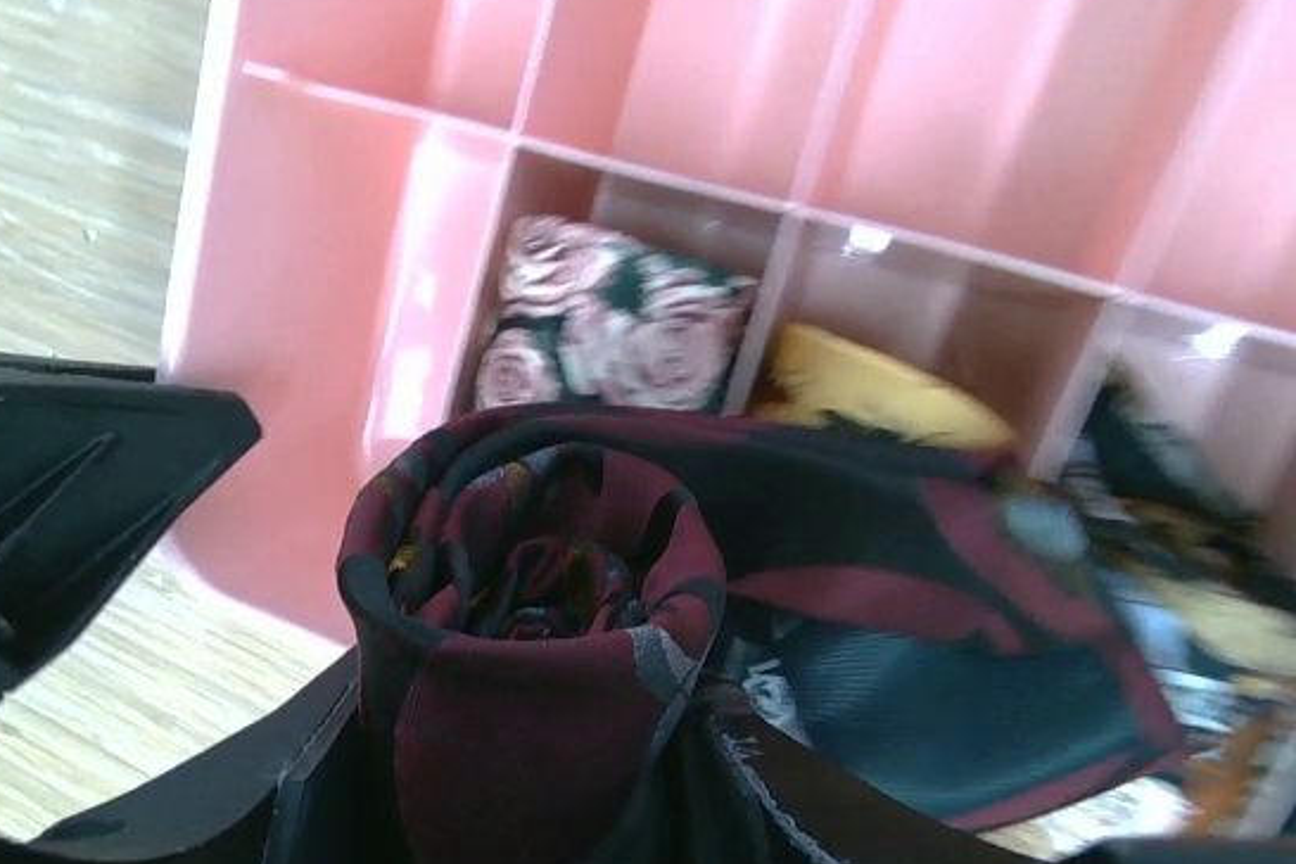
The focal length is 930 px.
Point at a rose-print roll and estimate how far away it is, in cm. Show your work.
Position in the image: (623, 321)
Edge pixels: (502, 308), (728, 363)
Size in the image = √((728 - 502)² + (363 - 308)²) = 233 px
True size ≈ 4.5 cm
Distance = focal length · true size / size in the image = 930 · 4.5 / 233 = 18.0 cm
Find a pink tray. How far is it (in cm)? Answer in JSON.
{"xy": [1014, 186], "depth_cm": 21.9}
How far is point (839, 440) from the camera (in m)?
0.136
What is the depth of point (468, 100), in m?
0.257
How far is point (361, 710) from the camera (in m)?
0.107
